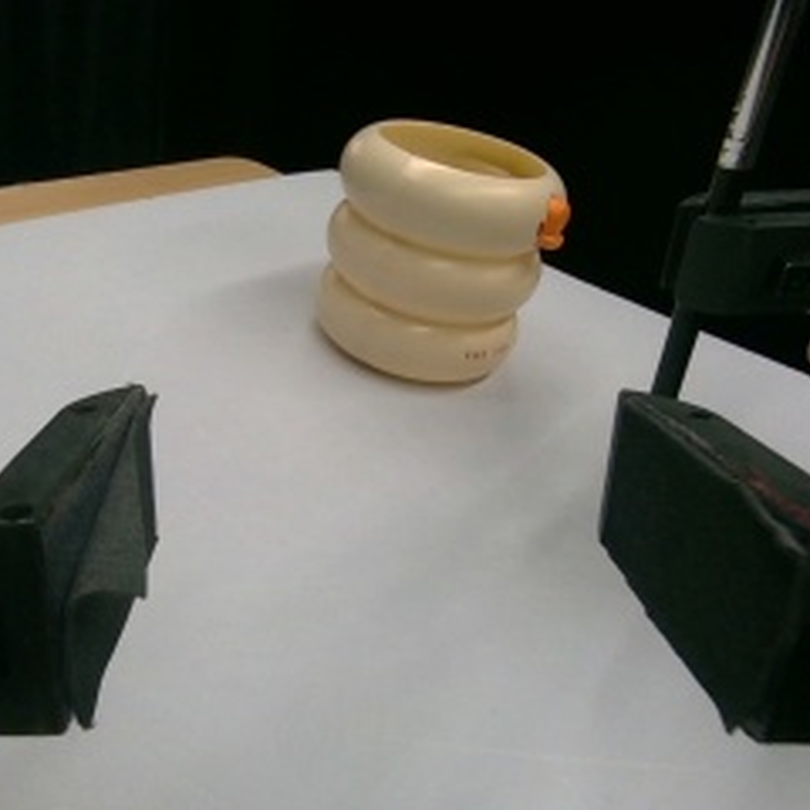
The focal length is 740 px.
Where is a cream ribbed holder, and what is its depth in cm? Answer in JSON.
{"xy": [453, 210], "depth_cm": 29.4}
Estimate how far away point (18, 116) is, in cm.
175.0
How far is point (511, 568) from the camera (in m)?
0.258
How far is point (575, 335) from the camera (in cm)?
43.1
